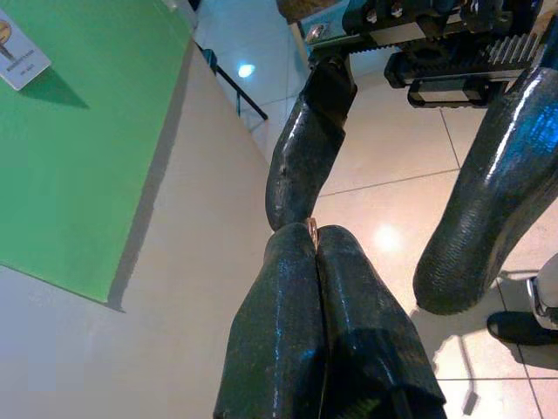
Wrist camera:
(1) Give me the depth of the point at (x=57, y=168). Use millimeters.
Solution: Around 393 millimeters
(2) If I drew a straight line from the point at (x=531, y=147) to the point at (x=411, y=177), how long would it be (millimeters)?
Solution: Around 953 millimeters
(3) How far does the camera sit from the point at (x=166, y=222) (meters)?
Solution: Around 0.567 meters
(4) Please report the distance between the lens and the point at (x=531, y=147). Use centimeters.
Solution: Around 8.5 centimeters
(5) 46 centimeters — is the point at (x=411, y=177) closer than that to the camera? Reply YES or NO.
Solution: NO
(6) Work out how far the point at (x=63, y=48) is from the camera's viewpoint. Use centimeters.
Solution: Around 42.5 centimeters
